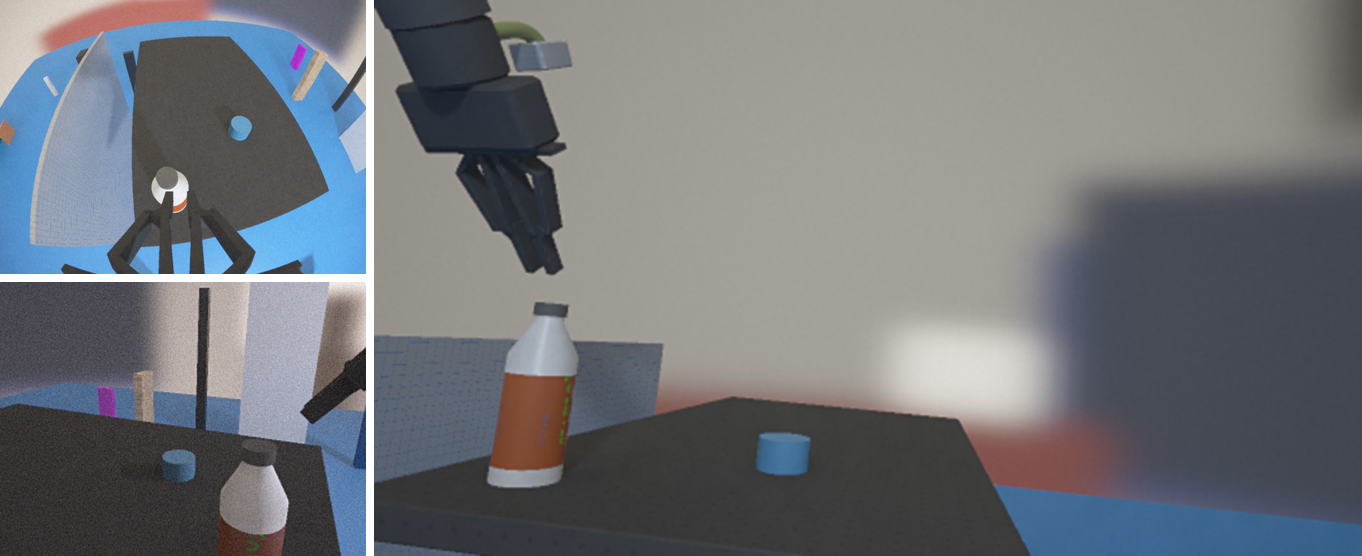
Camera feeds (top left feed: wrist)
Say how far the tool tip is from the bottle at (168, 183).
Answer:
It measures 4.1 centimetres.
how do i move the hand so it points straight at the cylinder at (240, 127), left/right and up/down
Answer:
You'd go 16.4 centimetres to the right and 6.4 centimetres up.
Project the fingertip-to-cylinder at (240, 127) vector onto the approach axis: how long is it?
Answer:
The cylinder at (240, 127): 25.5 centimetres.
